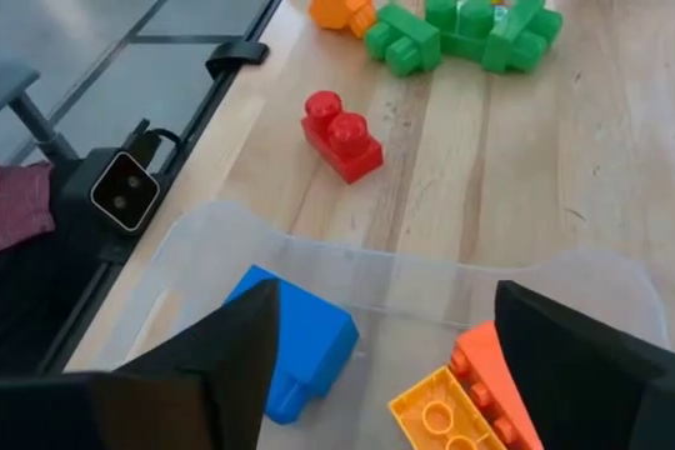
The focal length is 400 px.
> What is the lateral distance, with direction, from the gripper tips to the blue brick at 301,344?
35 mm to the left
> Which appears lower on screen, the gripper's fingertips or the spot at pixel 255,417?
the spot at pixel 255,417
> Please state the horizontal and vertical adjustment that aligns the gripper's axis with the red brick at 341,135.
18 mm to the left, then 19 mm up
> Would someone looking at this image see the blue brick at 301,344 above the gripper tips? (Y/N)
N
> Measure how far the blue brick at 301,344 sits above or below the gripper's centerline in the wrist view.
62 mm down
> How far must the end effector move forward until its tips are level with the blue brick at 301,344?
62 mm
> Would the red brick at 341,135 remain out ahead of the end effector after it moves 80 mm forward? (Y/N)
Y
